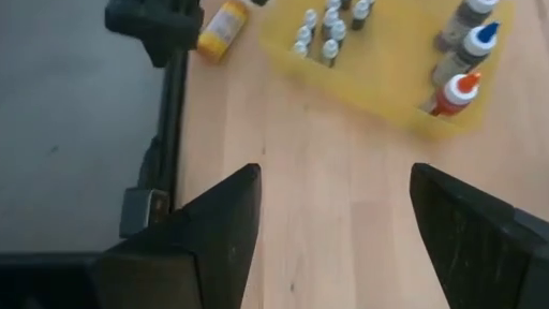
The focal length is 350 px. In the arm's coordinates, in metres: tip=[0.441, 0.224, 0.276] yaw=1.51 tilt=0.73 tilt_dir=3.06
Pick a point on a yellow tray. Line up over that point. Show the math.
Yellow tray: at (377, 77)
Going straight down, the gripper lands at: (312, 236)
Gap right in the image: about 0.083 m
Gap up in the image: about 0.189 m
Image right, in the arm's axes = (cos(yaw), sin(yaw)) = (cos(1.51), sin(1.51)) = (0.061, 0.998)
Image up, in the arm's axes = (-sin(yaw), cos(yaw)) = (-0.998, 0.061)
Move = gap right * image right + gap up * image up = 0.083 * (0.061, 0.998) + 0.189 * (-0.998, 0.061) = (-0.184, 0.094) m
Target = tip + move = (0.441, 0.224) + (-0.184, 0.094) = (0.257, 0.318) m
Distance to move = sqrt((-0.184)^2 + 0.094^2) = 0.207 m
Lined up before the move (within 0.02 m)? 0.207 >= 0.02, so no
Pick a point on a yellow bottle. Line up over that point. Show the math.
Yellow bottle: at (220, 32)
Going straight down, the gripper lands at: (312, 236)
Gap right in the image: about -0.110 m
Gap up in the image: about 0.229 m
Image right, in the arm's axes = (cos(yaw), sin(yaw)) = (cos(1.51), sin(1.51)) = (0.061, 0.998)
Image up, in the arm's axes = (-sin(yaw), cos(yaw)) = (-0.998, 0.061)
Move = gap right * image right + gap up * image up = -0.110 * (0.061, 0.998) + 0.229 * (-0.998, 0.061) = (-0.235, -0.096) m
Target = tip + move = (0.441, 0.224) + (-0.235, -0.096) = (0.206, 0.128) m
Distance to move = sqrt((-0.235)^2 + (-0.096)^2) = 0.254 m
Lined up before the move (within 0.02 m)? 0.254 >= 0.02, so no
